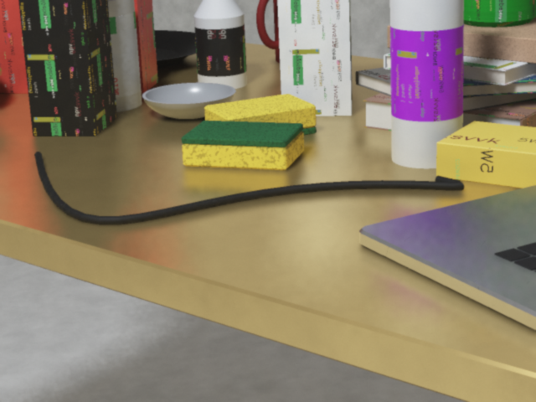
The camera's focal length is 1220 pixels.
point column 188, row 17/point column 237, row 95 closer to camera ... point column 237, row 95
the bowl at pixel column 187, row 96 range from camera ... 125.9 centimeters
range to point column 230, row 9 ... 130.9 centimeters
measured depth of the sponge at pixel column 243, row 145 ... 102.6 centimeters
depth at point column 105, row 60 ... 118.5 centimeters
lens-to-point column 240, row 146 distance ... 102.8 centimeters
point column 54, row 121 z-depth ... 116.0 centimeters
